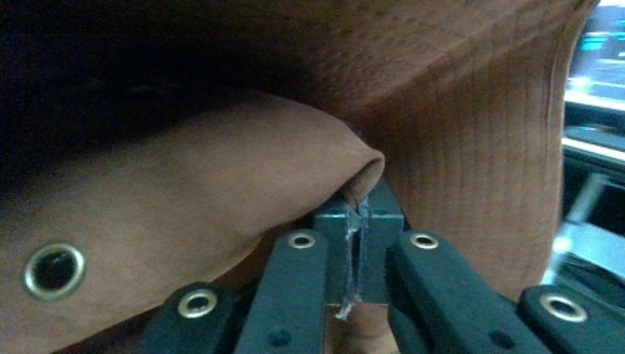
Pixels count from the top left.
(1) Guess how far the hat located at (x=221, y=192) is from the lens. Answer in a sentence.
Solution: The estimated depth of the hat located at (x=221, y=192) from the camera is 9 cm.
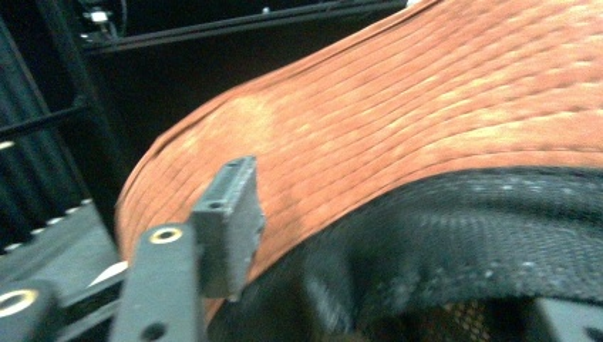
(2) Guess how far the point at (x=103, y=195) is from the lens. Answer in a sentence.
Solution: The estimated depth of the point at (x=103, y=195) from the camera is 131 cm.
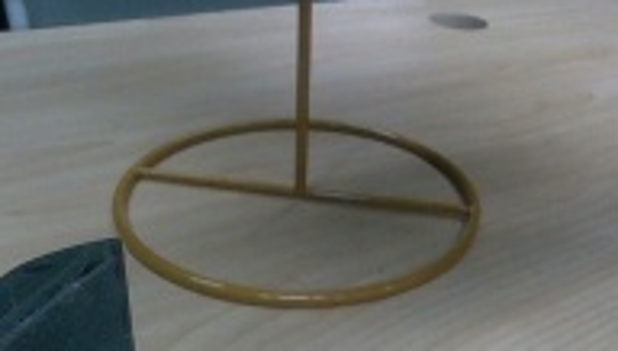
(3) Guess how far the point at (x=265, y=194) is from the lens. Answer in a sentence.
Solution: The estimated depth of the point at (x=265, y=194) from the camera is 32 cm.
